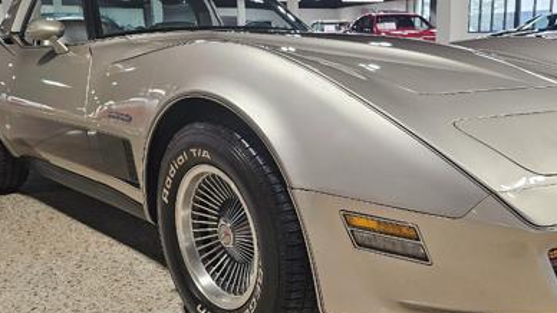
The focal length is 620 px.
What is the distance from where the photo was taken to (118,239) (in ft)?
9.57

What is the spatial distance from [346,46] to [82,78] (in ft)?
3.49

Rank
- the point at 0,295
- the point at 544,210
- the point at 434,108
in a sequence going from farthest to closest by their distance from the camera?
the point at 0,295 > the point at 434,108 > the point at 544,210

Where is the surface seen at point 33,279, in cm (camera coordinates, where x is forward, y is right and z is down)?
(247, -93, 47)

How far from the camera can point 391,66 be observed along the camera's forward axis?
1781 millimetres

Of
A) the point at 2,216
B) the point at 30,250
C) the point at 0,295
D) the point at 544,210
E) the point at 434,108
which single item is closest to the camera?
the point at 544,210

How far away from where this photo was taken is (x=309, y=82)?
1.56 m

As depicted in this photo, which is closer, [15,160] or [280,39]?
[280,39]

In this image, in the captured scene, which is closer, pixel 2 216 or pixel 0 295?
pixel 0 295

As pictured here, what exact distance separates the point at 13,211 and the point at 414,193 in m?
2.71

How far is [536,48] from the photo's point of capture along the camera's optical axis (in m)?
2.41

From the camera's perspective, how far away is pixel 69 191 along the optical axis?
3849mm

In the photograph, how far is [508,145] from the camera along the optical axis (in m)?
1.38

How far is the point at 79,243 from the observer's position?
288 centimetres

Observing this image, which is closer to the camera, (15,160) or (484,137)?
(484,137)

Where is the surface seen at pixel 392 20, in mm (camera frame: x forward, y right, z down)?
(14135, 2642, -3134)

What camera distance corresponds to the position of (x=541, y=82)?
182 cm

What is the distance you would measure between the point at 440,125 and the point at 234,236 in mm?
734

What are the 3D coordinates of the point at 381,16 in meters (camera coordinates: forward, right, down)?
(14.16, 2.38, -3.23)

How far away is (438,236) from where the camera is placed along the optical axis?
130 cm

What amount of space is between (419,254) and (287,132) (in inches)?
17.4

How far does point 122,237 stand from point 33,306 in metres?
0.74

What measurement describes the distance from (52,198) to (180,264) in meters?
1.94
